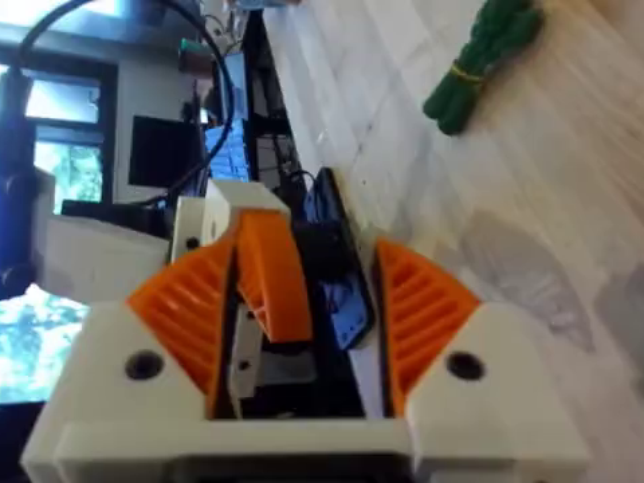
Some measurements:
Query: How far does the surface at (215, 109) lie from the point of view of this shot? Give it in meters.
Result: 1.612 meters
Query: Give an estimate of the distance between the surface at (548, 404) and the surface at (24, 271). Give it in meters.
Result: 0.332 meters
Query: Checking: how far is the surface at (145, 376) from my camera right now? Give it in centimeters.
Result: 10.9 centimeters
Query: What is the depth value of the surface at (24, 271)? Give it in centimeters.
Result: 32.4 centimeters
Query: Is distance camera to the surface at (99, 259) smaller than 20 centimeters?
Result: nope
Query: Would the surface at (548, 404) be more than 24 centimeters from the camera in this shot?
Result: nope
